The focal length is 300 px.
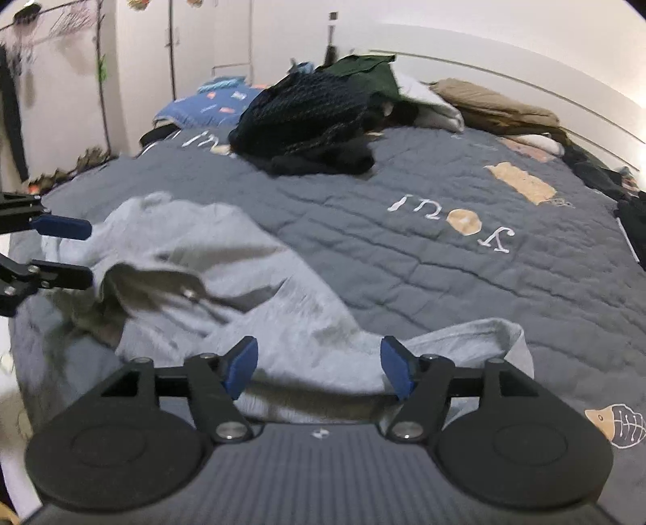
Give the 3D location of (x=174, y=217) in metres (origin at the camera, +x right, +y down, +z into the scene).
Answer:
(-0.164, -0.060, 0.309)

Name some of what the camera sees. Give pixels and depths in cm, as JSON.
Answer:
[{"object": "blue patterned pillow", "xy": [210, 103], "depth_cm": 92.9}, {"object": "garment", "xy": [226, 275], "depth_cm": 23.1}]

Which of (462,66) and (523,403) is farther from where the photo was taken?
(462,66)

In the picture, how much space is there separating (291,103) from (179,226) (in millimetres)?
372

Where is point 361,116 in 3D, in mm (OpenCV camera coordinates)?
(84, -309, 543)

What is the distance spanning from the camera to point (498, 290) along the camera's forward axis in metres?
0.31

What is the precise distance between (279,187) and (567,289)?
1.544ft

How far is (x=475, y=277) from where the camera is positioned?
0.33 meters

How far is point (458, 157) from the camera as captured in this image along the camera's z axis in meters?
0.70

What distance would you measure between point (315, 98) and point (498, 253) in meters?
0.43

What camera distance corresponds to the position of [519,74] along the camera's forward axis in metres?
1.04

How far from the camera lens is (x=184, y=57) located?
1.57 meters

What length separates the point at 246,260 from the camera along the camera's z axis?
0.25 metres

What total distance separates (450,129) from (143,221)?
1055 mm

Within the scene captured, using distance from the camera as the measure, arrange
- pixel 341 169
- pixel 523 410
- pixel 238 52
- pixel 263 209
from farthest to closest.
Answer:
pixel 238 52, pixel 341 169, pixel 263 209, pixel 523 410

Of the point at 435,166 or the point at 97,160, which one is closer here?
the point at 435,166

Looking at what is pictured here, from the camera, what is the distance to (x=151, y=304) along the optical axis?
8.44 inches

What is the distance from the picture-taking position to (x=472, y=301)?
11.85 inches
